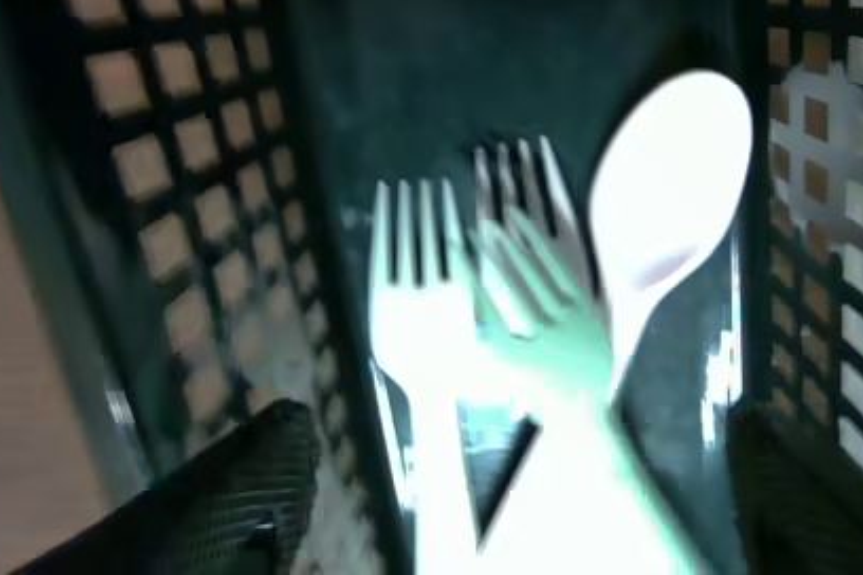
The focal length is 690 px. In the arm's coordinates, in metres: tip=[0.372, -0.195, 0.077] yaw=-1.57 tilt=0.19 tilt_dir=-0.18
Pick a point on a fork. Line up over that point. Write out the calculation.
Fork: at (421, 324)
Spot straight below the gripper: (501, 258)
Gap right in the picture: about -0.019 m
Gap up in the picture: about -0.017 m
Picture right, in the arm's axes = (cos(yaw), sin(yaw)) = (cos(-1.57), sin(-1.57)) = (0.001, -1.000)
Picture up, in the arm's axes = (-sin(yaw), cos(yaw)) = (1.000, 0.001)
Move = gap right * picture right + gap up * picture up = -0.019 * (0.001, -1.000) + (-0.017) * (1.000, 0.001) = (-0.017, 0.019) m
Target = tip + move = (0.372, -0.195) + (-0.017, 0.019) = (0.355, -0.176) m
Distance to move = sqrt((-0.017)^2 + 0.019^2) = 0.025 m
Lined up to begin with (within 0.02 m)? 0.025 >= 0.02, so no
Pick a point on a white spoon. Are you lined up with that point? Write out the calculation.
White spoon: at (667, 191)
Spot straight below the gripper: (501, 258)
Gap right in the picture: about 0.039 m
Gap up in the picture: about 0.017 m
Picture right, in the arm's axes = (cos(yaw), sin(yaw)) = (cos(-1.57), sin(-1.57)) = (0.001, -1.000)
Picture up, in the arm's axes = (-sin(yaw), cos(yaw)) = (1.000, 0.001)
Move = gap right * picture right + gap up * picture up = 0.039 * (0.001, -1.000) + 0.017 * (1.000, 0.001) = (0.017, -0.039) m
Target = tip + move = (0.372, -0.195) + (0.017, -0.039) = (0.389, -0.234) m
Distance to move = sqrt(0.017^2 + (-0.039)^2) = 0.043 m
Lined up (within 0.02 m)? 0.043 >= 0.02, so no
